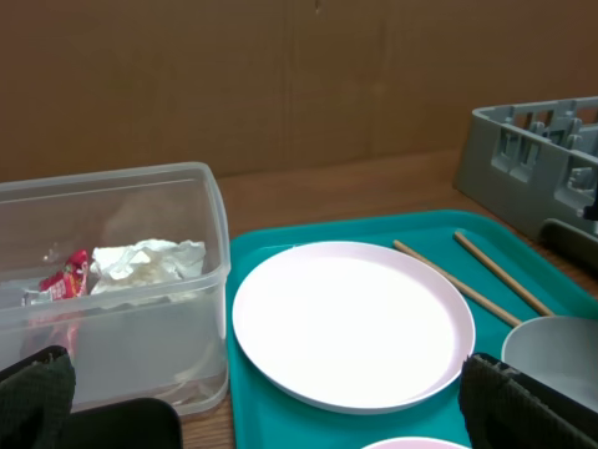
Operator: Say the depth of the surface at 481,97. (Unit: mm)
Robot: I'd say 674mm.
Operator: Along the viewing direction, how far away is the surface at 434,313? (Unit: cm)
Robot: Roughly 34.4cm.
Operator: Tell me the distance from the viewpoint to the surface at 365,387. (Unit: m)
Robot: Estimated at 0.284m.
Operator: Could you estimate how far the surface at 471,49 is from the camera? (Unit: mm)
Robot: 628mm, roughly.
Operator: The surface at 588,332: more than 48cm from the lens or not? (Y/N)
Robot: N
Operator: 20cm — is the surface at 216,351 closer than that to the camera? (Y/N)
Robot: N
